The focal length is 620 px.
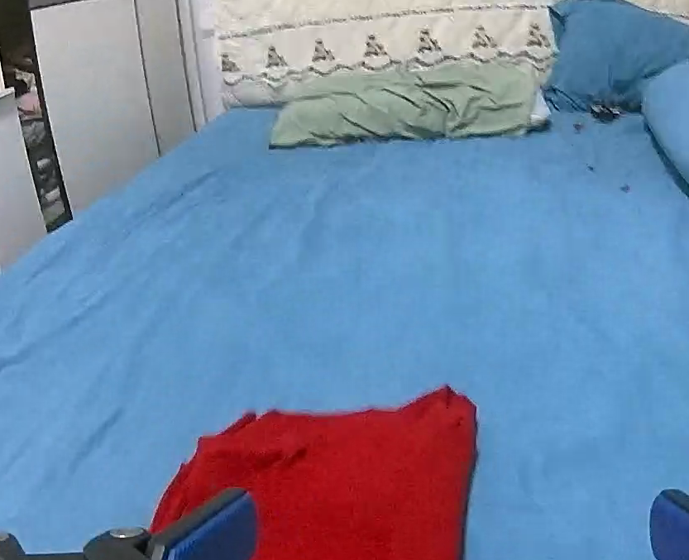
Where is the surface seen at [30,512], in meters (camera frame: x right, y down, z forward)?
(-0.279, 0.185, 0.453)

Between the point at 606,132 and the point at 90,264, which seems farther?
the point at 606,132

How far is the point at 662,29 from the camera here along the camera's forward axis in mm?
1372

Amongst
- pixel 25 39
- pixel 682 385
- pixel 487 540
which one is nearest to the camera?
pixel 487 540

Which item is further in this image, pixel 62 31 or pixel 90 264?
pixel 62 31

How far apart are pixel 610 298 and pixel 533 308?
0.098 m

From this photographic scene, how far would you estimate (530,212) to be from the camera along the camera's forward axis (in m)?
0.933

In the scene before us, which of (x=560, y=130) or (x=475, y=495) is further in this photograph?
(x=560, y=130)

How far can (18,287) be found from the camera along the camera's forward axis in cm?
88.7

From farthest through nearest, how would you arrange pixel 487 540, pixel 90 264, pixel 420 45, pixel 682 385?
1. pixel 420 45
2. pixel 90 264
3. pixel 682 385
4. pixel 487 540

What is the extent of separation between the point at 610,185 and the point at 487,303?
500 mm

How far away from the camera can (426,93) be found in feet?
4.521

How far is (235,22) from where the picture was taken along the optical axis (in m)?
1.792

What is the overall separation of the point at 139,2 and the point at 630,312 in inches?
65.43

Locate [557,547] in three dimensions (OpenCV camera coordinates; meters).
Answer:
(0.141, 0.180, 0.369)

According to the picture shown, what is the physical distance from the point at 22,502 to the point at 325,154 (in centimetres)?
103.6

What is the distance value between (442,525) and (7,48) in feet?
4.415

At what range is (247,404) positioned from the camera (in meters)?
0.562

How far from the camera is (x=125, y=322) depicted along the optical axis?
2.456 ft

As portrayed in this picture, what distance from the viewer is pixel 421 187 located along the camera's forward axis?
108.8 centimetres

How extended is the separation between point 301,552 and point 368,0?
5.264 ft

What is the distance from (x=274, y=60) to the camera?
5.879 ft

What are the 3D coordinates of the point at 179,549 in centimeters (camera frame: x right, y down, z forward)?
(-2.8, 4.3, 9.2)
